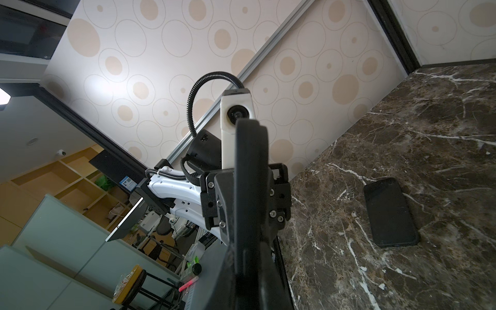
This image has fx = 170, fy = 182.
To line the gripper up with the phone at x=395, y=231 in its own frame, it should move 0.293 m right and 0.195 m down.
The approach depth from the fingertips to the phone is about 0.176 m.
